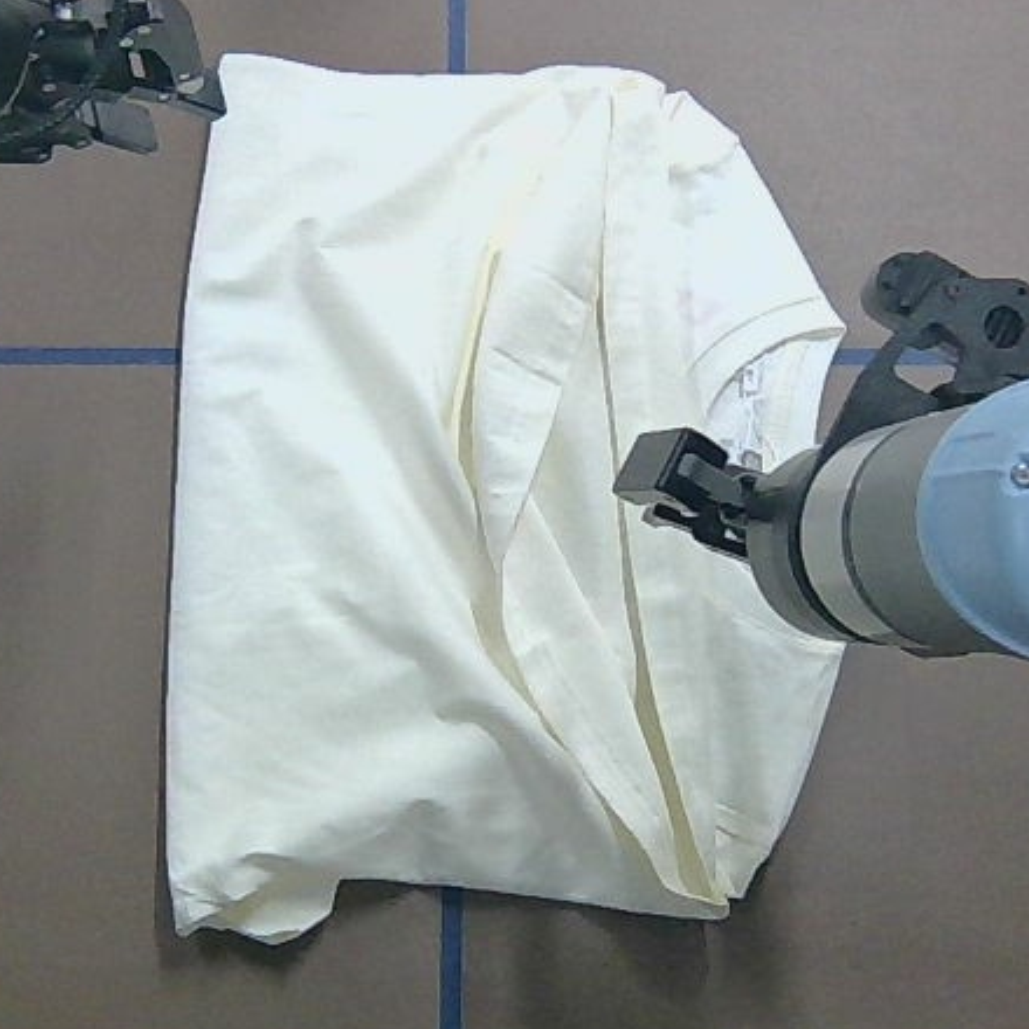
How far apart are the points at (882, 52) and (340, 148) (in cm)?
33.0
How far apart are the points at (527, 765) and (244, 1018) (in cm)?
17.8
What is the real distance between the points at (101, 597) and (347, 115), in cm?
30.7
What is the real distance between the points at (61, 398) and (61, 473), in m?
0.045
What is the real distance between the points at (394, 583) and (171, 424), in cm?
16.4
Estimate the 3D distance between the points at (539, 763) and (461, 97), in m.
0.387
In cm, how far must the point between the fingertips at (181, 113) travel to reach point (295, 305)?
16.7
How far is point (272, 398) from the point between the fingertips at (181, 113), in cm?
17.1
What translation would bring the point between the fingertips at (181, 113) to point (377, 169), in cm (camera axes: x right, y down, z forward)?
7.8, -1.3, 16.3
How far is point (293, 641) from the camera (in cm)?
82.4
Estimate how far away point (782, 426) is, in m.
0.877
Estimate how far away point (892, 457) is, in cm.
49.6
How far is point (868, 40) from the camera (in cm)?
97.4
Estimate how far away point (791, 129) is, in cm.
95.5
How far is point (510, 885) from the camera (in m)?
0.795
